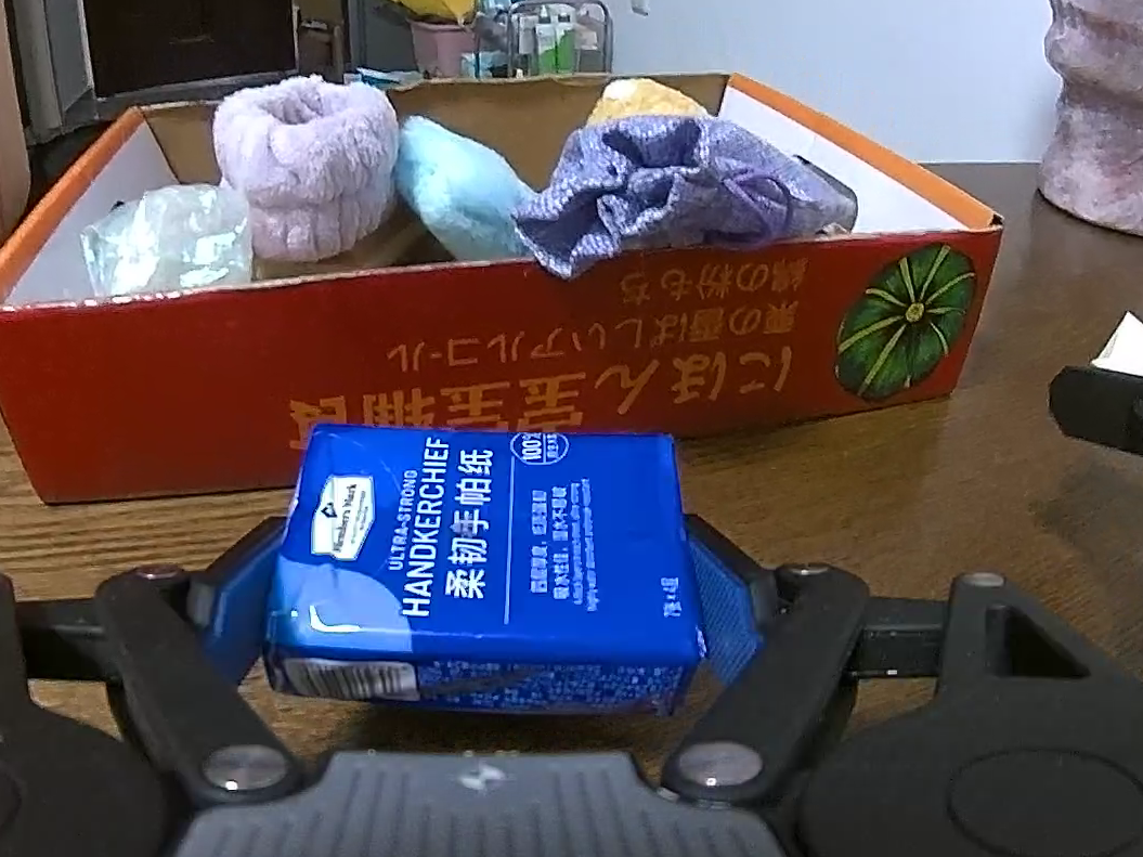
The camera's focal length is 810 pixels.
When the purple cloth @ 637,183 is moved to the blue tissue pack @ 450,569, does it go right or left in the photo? Left.
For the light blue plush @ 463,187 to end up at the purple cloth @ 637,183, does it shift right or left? Right.
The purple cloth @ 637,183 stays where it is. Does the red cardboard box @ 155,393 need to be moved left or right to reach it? Right.
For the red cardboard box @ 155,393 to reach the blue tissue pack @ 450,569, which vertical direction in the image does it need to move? Down.
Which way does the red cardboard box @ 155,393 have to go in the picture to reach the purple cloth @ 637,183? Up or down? Up.
